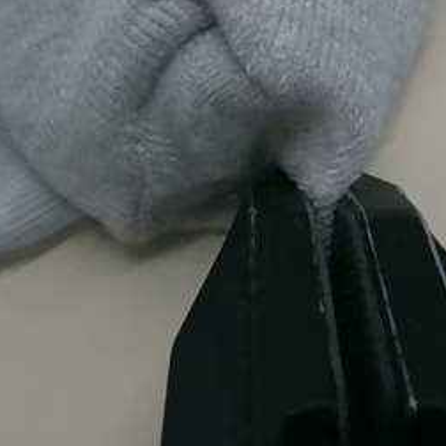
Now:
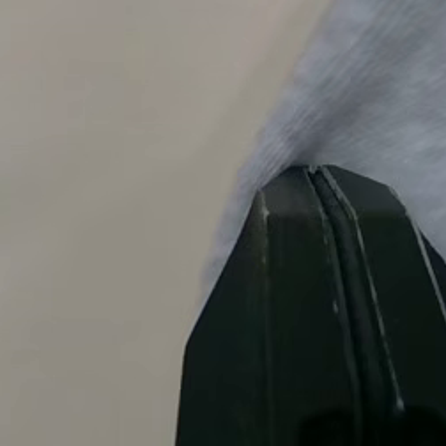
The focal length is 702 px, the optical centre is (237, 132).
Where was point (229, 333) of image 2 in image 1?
on the gripper
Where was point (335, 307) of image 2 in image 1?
on the gripper
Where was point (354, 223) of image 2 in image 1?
on the gripper
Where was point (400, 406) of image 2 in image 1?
on the gripper
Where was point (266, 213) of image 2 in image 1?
on the gripper
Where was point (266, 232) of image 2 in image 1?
on the gripper
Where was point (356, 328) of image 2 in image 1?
on the gripper
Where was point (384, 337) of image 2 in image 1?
on the gripper
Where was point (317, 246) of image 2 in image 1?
on the gripper
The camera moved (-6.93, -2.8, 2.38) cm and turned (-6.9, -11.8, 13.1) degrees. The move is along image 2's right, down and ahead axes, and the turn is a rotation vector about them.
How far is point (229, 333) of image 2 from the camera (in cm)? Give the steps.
In image 1: it moves with the camera, so can't triangulate
Depth by eye: about 6.4 cm
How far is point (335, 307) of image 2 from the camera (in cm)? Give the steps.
In image 1: it moves with the camera, so can't triangulate
Depth by eye: about 6.4 cm
